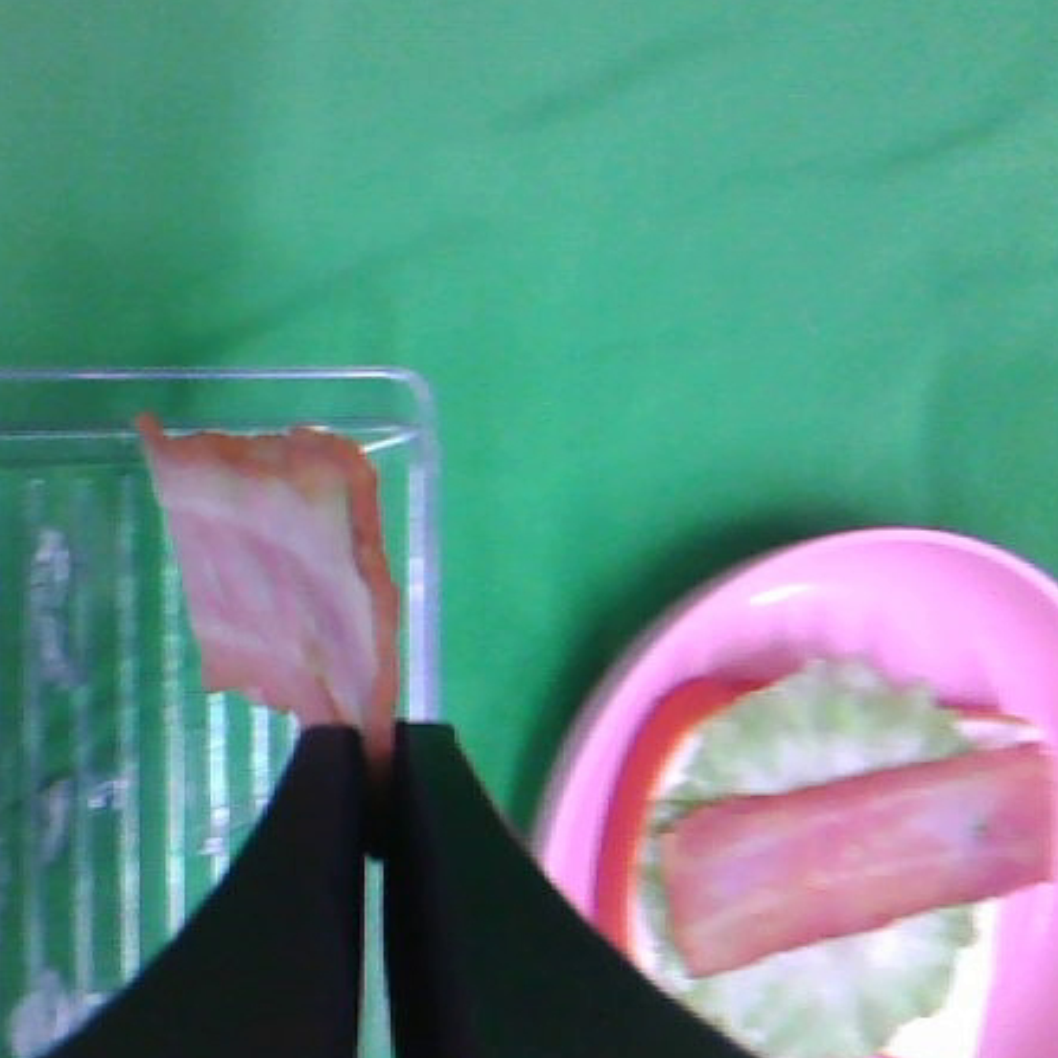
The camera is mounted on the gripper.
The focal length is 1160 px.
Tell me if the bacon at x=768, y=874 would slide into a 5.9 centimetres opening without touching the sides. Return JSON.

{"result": true}

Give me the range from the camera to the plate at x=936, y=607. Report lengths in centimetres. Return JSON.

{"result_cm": 34.9}

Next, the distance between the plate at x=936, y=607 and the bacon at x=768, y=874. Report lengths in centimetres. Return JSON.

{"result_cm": 9.9}

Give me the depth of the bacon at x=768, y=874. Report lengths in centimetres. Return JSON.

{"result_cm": 31.3}

